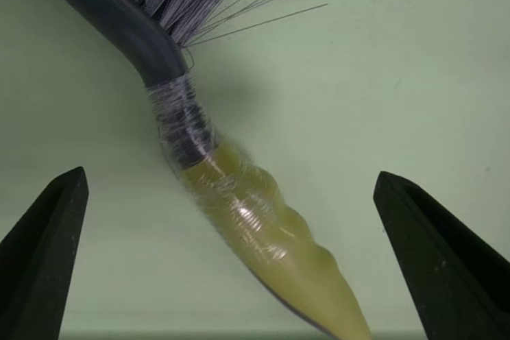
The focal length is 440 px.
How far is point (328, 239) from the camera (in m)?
0.20
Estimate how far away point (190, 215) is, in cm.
18.6
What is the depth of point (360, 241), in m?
0.20
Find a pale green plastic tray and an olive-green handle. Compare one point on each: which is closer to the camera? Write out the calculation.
Pale green plastic tray: at (441, 81), depth: about 18.3 cm
Olive-green handle: at (261, 226), depth: about 16.1 cm
Comparison: 16.1 < 18.3
Answer: olive-green handle
